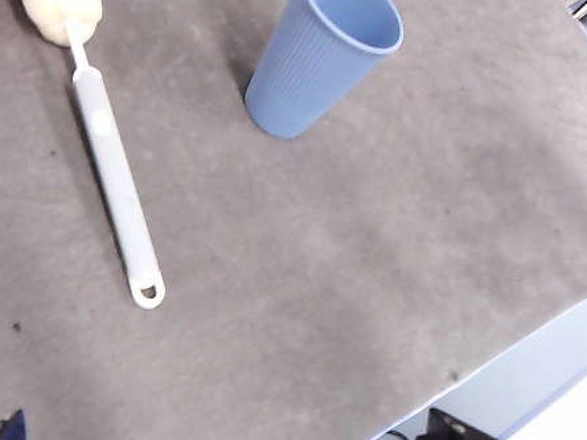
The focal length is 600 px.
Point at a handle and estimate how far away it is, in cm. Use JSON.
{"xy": [146, 283], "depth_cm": 35.5}
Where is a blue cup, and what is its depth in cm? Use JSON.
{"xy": [331, 37], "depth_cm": 39.1}
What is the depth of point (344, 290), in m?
0.44
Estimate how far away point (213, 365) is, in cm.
36.3
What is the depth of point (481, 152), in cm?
60.2
